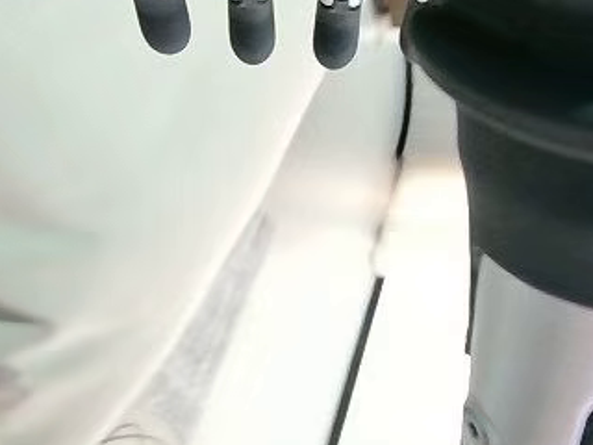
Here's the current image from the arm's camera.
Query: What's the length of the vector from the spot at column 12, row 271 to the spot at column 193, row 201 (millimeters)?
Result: Measured point to point, the spot at column 12, row 271 and the spot at column 193, row 201 are 129 millimeters apart.
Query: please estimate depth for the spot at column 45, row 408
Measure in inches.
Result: The spot at column 45, row 408 sits 19.6 inches from the camera.
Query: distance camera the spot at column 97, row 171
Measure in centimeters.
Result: The camera sees the spot at column 97, row 171 at a depth of 35.7 centimeters.
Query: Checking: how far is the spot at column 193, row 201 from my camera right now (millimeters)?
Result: The distance between the lens and the spot at column 193, row 201 is 426 millimeters.
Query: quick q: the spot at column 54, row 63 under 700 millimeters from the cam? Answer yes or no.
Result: yes
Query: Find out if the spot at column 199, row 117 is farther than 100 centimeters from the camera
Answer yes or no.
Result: no
